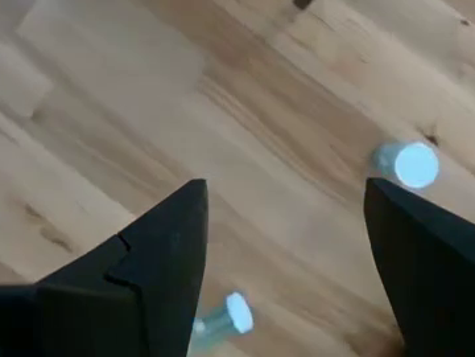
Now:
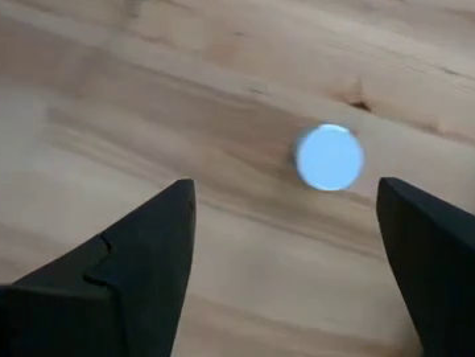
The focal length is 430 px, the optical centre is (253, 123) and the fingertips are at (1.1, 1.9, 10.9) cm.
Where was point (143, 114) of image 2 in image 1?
[274, 93]
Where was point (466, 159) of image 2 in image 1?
out of view
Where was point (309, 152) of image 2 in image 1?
[406, 157]
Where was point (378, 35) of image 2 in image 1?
[461, 94]
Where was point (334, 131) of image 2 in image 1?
[425, 148]
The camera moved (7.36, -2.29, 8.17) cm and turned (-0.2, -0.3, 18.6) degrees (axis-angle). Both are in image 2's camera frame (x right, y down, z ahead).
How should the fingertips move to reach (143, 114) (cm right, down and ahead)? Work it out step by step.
Same point in image 1: (274, 93)
Lens distortion: small
Without the rotation = (274, 93) rotated by (0.2, 0.3, -18.6) degrees = (265, 86)
Parallax in x = 265 - 143 = 122 px
Pixels from centre = 265 - 253 = 12 px
Depth = (focal length × move right - pixels from centre × move ahead) / parallax = (430 × 7.36 - 12 × 8.17) / 122 = (3164.8 - 98.04) / 122 = 3066.76 / 122 = 25.1 cm
Right of the camera = (x - centre x) × depth / focal length = (143 - 253) × 25.1 / 430 = -6.4 cm
Down from the camera = (y - centre y) × depth / focal length = (114 - 123) × 25.1 / 430 = -0.5 cm
Offset = (right, down, depth) - fingertips = (-6.4, -0.5, 25.1) - (1.1, 1.9, 10.9) = (-7.5, -2.4, 14.2) cm
Would the fingertips close on that exact spot? no
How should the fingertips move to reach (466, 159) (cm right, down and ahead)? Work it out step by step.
Same point in image 1: out of view, so can't triangulate
Depth by eye ≈ 23.9 cm
Right of the camera = (x - centre x) × depth / focal length = (466 - 253) × 23.9 / 430 = 11.8 cm
Down from the camera = (y - centre y) × depth / focal length = (159 - 123) × 23.9 / 430 = 2.0 cm
Offset = (right, down, depth) - fingertips = (11.8, 2.0, 23.9) - (1.1, 1.9, 10.9) = (10.7, 0.1, 13.0) cm
Would the fingertips close on that exact spot? no
